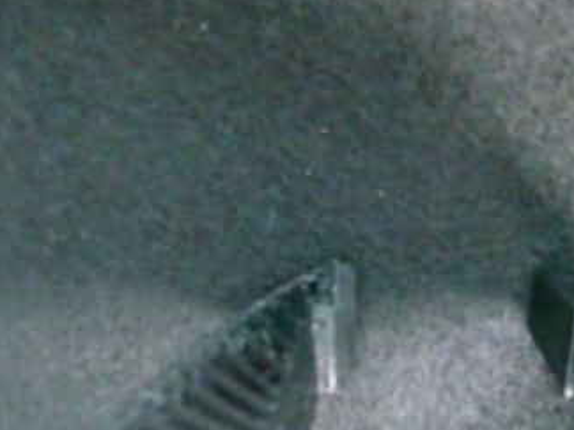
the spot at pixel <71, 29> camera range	129 millimetres
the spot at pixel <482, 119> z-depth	124 millimetres
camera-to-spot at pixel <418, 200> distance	129 millimetres
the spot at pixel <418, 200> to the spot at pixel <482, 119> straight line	17 millimetres
